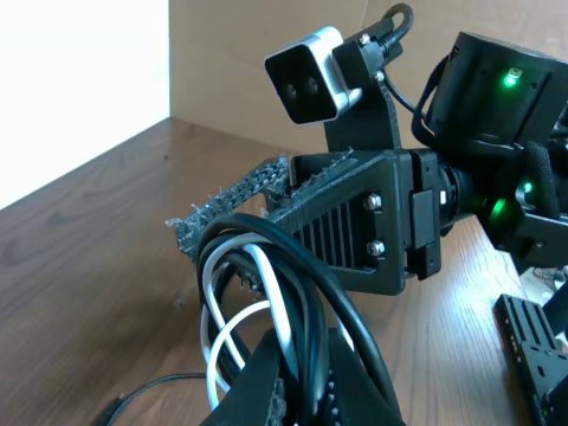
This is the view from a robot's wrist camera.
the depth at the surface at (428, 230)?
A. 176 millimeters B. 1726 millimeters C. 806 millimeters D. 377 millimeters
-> A
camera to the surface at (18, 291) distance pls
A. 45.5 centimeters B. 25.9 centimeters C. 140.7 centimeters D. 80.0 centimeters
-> A
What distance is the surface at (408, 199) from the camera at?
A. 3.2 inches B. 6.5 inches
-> B
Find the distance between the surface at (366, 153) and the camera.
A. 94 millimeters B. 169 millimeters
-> B
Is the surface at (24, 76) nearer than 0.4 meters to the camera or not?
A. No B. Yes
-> A
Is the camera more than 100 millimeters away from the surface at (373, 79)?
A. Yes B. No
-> A
